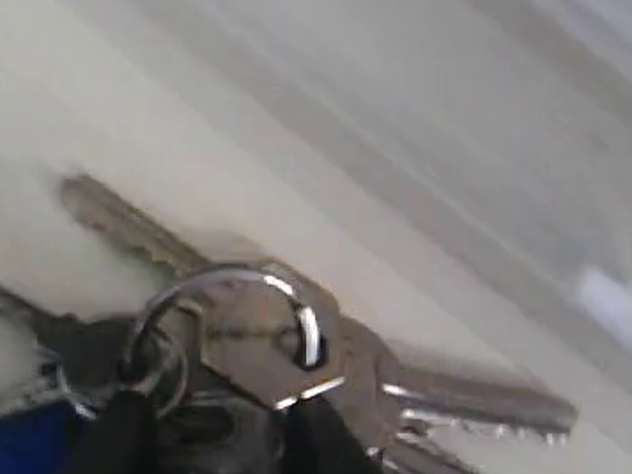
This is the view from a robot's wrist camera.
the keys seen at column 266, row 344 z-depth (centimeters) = 12.6
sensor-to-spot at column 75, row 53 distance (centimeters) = 14.3
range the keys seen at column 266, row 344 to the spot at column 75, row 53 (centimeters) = 5.9
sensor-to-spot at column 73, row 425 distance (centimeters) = 12.4
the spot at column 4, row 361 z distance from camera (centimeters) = 12.8
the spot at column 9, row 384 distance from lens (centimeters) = 12.7
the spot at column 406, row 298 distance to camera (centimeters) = 14.8
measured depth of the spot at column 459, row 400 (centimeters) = 14.4
